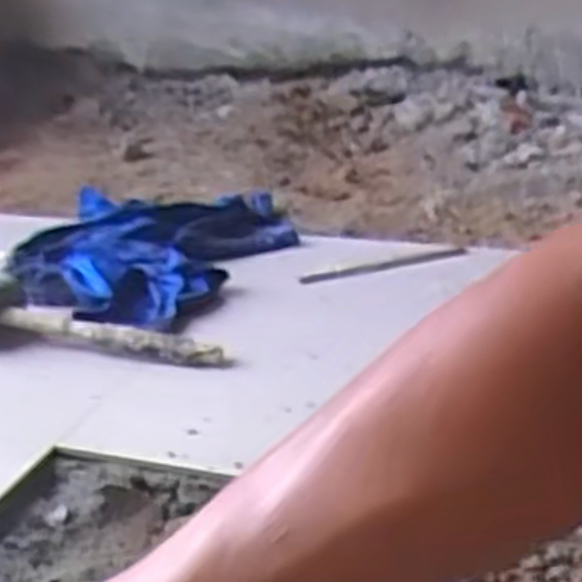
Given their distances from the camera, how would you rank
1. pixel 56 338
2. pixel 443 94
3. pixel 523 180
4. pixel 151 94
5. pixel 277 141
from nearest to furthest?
1. pixel 56 338
2. pixel 523 180
3. pixel 277 141
4. pixel 443 94
5. pixel 151 94

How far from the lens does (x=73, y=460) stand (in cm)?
83.7

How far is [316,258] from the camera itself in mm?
1266

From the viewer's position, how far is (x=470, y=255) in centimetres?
126.4

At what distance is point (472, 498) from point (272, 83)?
1.927 m

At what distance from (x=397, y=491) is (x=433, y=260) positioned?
986 mm

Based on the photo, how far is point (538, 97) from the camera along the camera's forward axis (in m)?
2.007

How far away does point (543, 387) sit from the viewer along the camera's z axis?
0.285 meters

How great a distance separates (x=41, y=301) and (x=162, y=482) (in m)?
0.401

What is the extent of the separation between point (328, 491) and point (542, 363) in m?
0.071

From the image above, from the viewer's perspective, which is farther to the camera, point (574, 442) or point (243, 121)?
point (243, 121)

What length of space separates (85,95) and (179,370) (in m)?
1.562

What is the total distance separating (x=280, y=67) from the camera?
2.356 metres

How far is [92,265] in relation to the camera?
114.3 cm

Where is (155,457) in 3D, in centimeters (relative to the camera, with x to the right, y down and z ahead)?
(-11.5, 14.1, 83.5)

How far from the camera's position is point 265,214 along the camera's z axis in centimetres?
145.5

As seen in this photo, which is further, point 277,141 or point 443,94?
point 443,94

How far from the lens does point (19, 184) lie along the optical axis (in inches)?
68.06

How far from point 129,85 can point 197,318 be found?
1.446m

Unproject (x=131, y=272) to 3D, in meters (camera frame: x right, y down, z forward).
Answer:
(-0.187, -0.022, 1.164)

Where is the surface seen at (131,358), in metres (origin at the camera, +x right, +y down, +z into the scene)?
(-0.164, 0.070, 1.018)

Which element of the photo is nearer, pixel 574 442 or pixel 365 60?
pixel 574 442

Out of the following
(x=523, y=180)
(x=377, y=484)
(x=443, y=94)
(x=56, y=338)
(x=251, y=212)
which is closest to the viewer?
(x=377, y=484)
